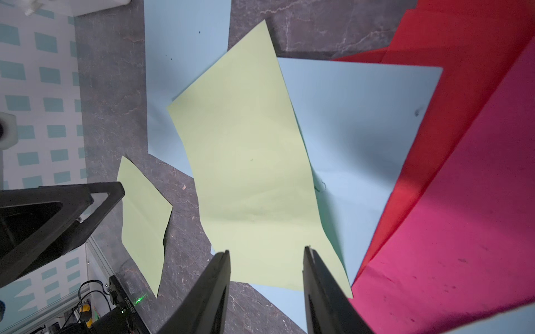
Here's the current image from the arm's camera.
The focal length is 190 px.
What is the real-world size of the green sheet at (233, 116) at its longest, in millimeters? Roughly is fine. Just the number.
214
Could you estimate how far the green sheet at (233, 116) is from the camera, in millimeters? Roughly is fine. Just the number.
182
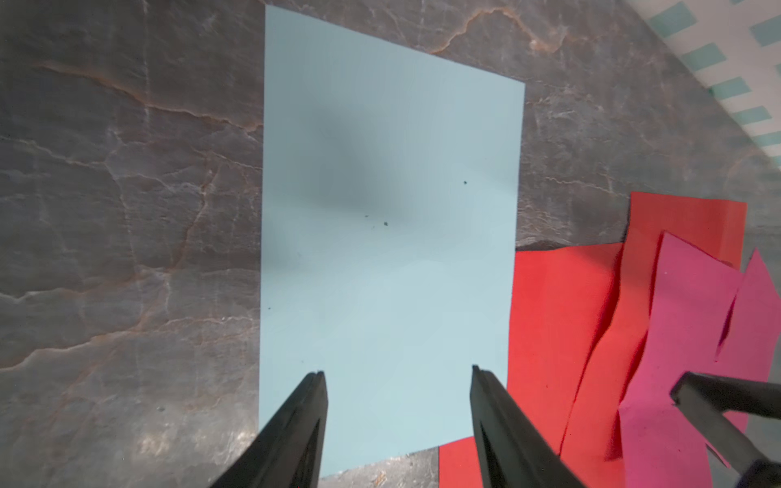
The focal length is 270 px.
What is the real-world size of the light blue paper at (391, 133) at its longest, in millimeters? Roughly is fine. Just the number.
210
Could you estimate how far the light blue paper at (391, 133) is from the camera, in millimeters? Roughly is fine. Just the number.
142
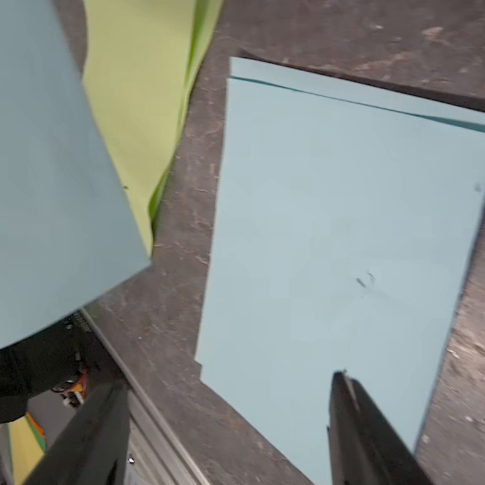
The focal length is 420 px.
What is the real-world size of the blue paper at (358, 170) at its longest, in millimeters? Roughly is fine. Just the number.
217
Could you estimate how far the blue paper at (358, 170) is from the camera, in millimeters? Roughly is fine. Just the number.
209
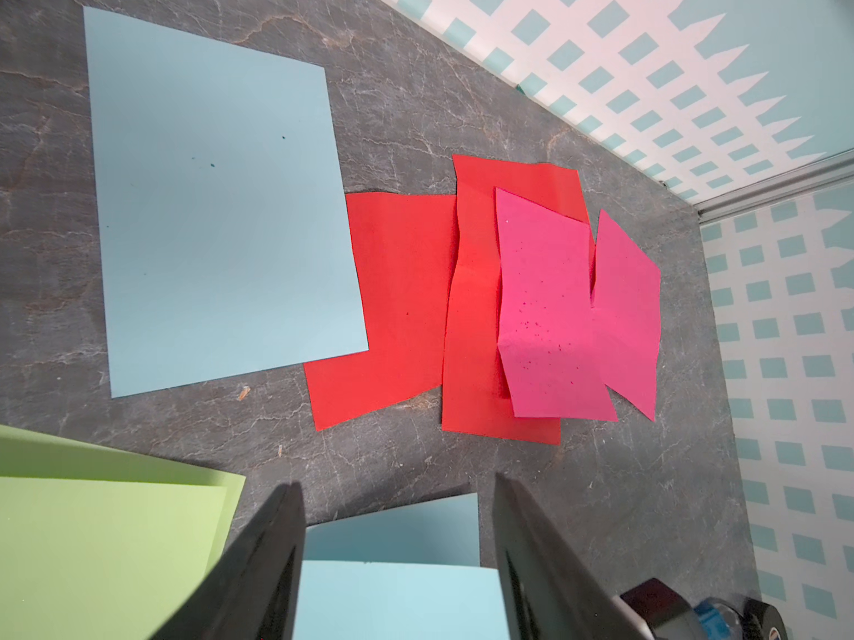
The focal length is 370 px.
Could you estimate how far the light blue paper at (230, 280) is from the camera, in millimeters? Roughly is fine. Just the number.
228
